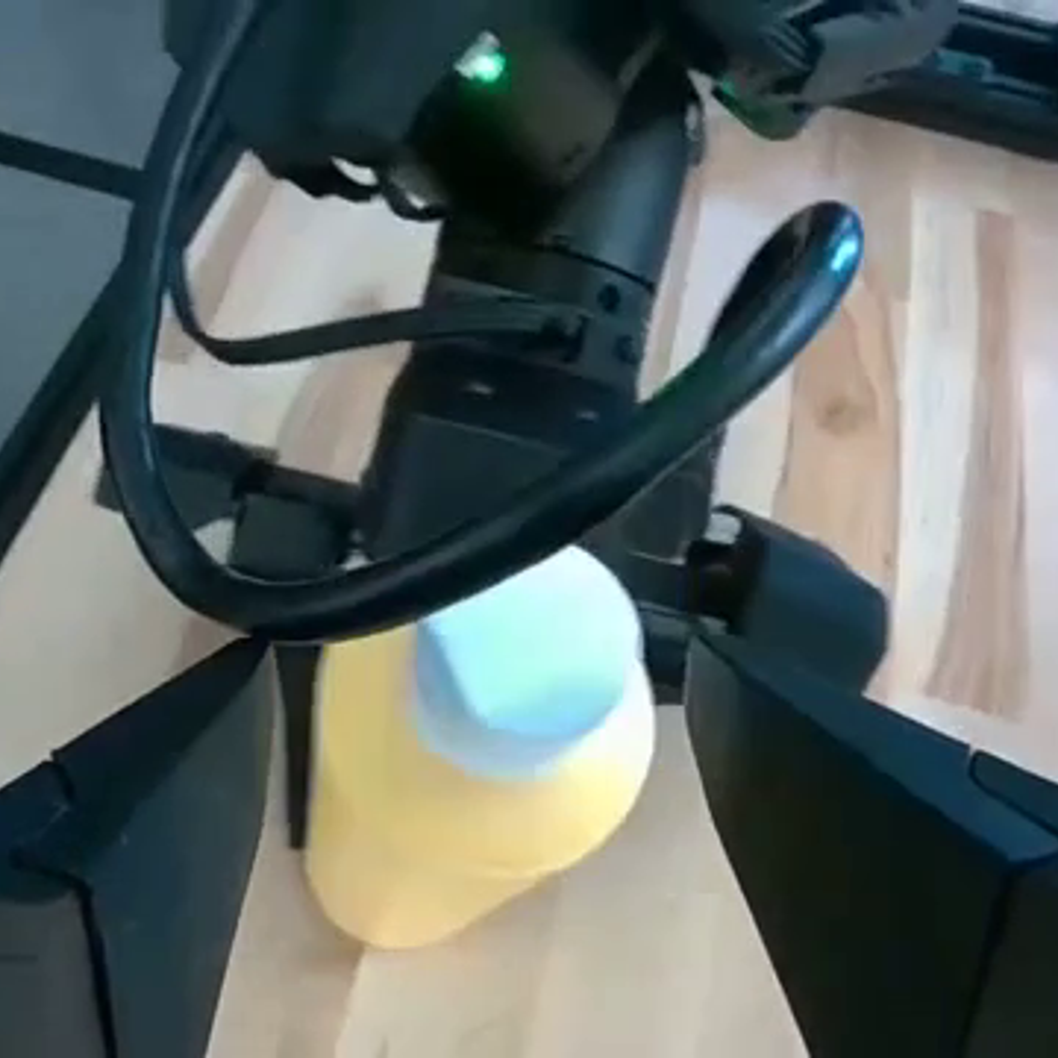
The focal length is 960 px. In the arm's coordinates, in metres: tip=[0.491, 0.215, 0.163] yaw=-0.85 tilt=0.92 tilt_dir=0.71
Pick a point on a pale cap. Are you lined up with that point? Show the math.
Pale cap: at (512, 653)
Going straight down, the gripper lands at: (497, 717)
Gap right in the image ≈ 0.002 m
Gap up in the image ≈ 0.008 m
Image right, in the arm's axes = (cos(yaw), sin(yaw)) = (cos(-0.85), sin(-0.85)) = (0.660, -0.751)
Image up, in the arm's axes = (-sin(yaw), cos(yaw)) = (0.751, 0.660)
Move = gap right × image right + gap up × image up = 0.002 × (0.660, -0.751) + 0.008 × (0.751, 0.660) = (0.007, 0.004) m
Goal = tip + move = (0.491, 0.215) + (0.007, 0.004) = (0.498, 0.219) m
Length of the move = √(0.007² + 0.004²) = 0.008 m
Lined up (within 0.02 m)? 0.008 < 0.02, so yes
